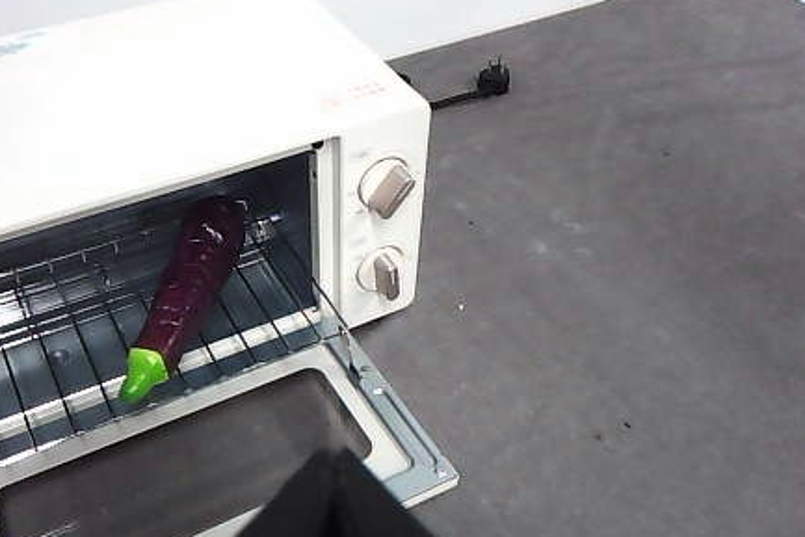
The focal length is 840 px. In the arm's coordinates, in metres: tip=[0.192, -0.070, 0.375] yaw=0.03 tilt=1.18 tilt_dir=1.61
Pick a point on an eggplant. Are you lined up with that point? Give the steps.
Eggplant: at (184, 298)
Going straight down, the gripper lands: below the picture
Error right in the picture ≈ -0.097 m
Error up in the picture ≈ 0.322 m
Picture right, in the arm's axes = (cos(yaw), sin(yaw)) = (cos(0.03), sin(0.03)) = (1.000, 0.030)
Picture up, in the arm's axes = (-sin(yaw), cos(yaw)) = (-0.030, 1.000)
Move = error right · picture right + error up · picture up = -0.097 · (1.000, 0.030) + 0.322 · (-0.030, 1.000) = (-0.107, 0.319) m
New position = tip + move = (0.192, -0.070) + (-0.107, 0.319) = (0.085, 0.249) m
Distance to move = √((-0.107)² + 0.319²) = 0.336 m
Lined up (within 0.02 m)? 0.336 ≥ 0.02, so no
